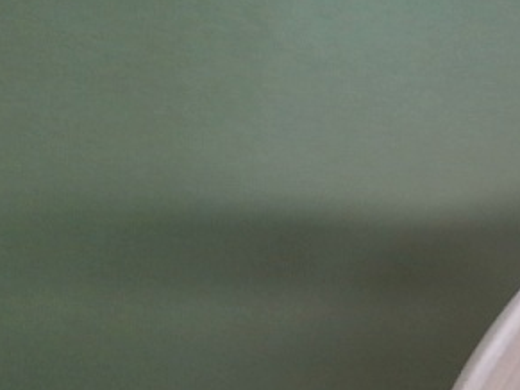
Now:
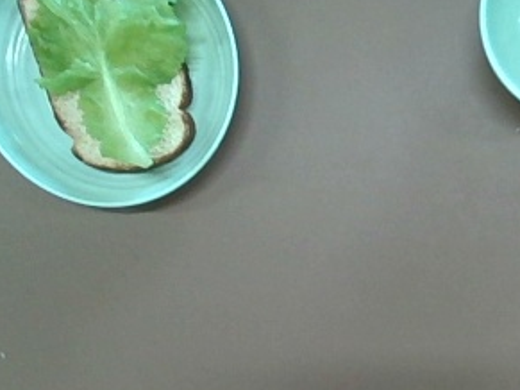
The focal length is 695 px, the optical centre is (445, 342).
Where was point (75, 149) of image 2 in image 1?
out of view
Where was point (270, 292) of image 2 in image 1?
out of view
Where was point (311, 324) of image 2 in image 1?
out of view
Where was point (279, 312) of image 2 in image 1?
out of view
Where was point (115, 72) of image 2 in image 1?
out of view
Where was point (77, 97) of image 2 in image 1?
out of view
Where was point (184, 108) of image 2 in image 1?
out of view
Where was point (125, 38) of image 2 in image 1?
out of view
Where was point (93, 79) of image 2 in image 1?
out of view
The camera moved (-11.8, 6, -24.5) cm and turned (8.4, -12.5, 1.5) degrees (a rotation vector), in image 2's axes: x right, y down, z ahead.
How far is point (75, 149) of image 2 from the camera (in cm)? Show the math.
Same point in image 1: out of view, so can't triangulate
Depth by eye ~ 51.4 cm
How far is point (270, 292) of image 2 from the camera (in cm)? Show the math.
Same point in image 1: out of view, so can't triangulate
Depth by eye ~ 54.2 cm
